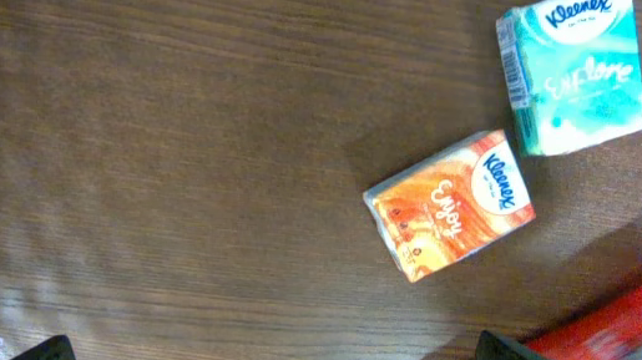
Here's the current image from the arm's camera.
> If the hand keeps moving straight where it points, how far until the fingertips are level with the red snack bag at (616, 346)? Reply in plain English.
Close to 10.4 cm.
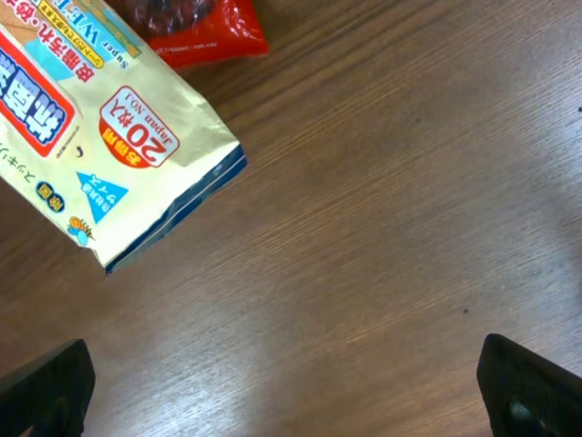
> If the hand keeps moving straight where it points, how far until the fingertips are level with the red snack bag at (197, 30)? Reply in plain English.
Close to 16.0 cm.
